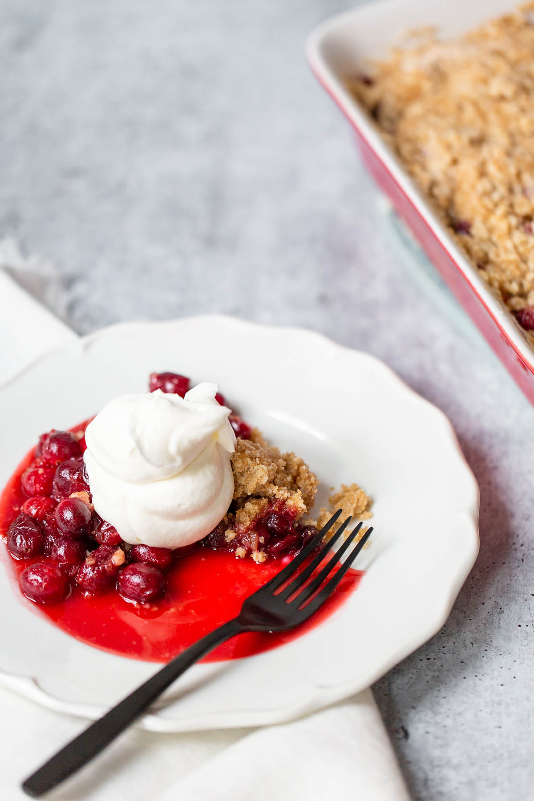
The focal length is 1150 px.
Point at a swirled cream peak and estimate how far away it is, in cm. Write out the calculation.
Position in the image: (161, 465)
Edges: (150, 544), (172, 395)
Apparent size = √((172 - 150)² + (544 - 395)²) = 151 px
Actual size ≈ 6.3 cm
Distance from the camera = focal length × actual size / apparent size = 1150 × 6.3 / 151 = 48.0 cm
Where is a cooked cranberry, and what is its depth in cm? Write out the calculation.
Position in the image: (100, 568)
Edges: (82, 588), (119, 548)
Apparent size = √((119 - 82)² + (588 - 548)²) = 54 px
Actual size ≈ 2.3 cm
Distance from the camera = focal length × actual size / apparent size = 1150 × 2.3 / 54 = 49.0 cm
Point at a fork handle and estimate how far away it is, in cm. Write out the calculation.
Position in the image: (122, 715)
Edges: (26, 792), (237, 619)
Apparent size = √((237 - 26)² + (792 - 619)²) = 273 px
Actual size ≈ 9.9 cm
Distance from the camera = focal length × actual size / apparent size = 1150 × 9.9 / 273 = 41.7 cm
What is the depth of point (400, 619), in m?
0.452
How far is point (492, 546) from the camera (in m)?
0.514
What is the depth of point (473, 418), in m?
0.586
